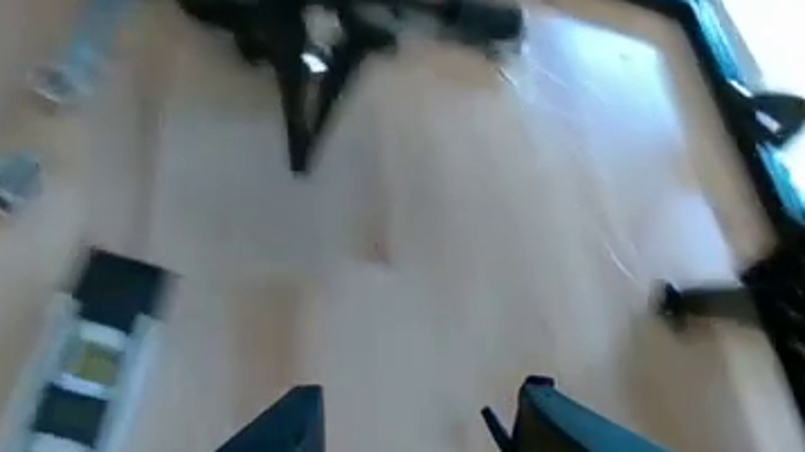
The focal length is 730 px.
For alignment with the bar at column 64, row 430, how should the TCP move sideways and vertically in the tool frame? [inches] 4.9 left, then 3.7 down
i need the depth for the bar at column 64, row 430
[inches] Leave out the unit. 11.1
